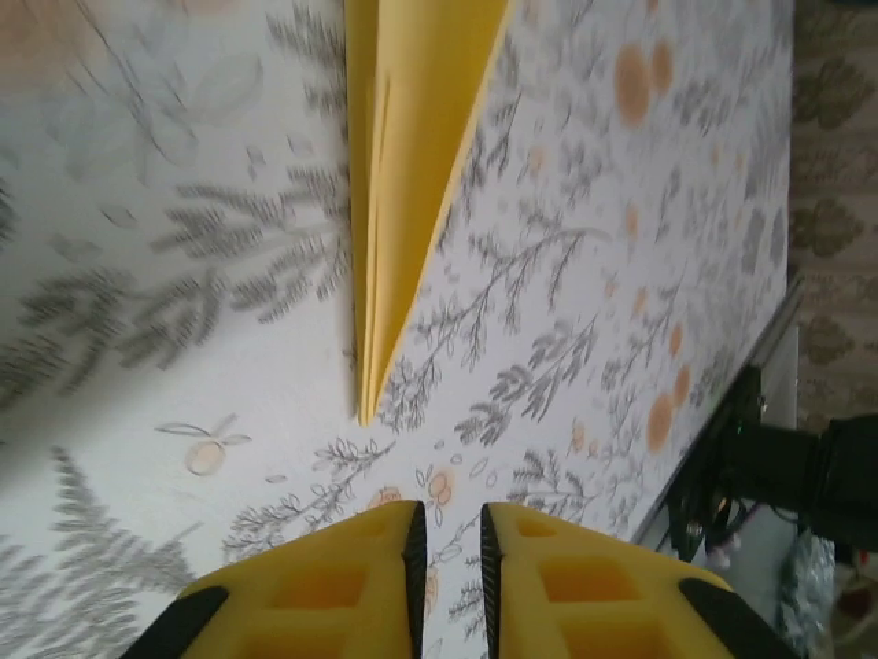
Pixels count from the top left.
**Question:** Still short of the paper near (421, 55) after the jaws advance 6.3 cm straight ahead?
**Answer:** yes

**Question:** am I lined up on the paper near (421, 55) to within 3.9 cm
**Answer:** no

